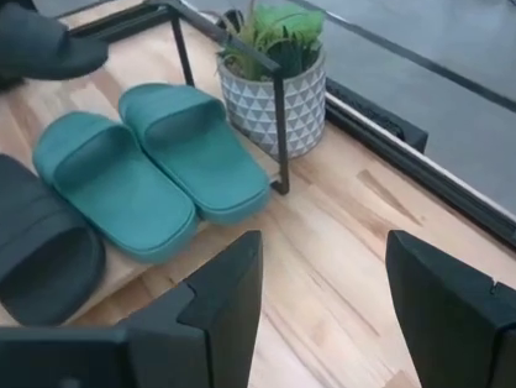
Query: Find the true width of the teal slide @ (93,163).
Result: Roughly 8.8 centimeters.
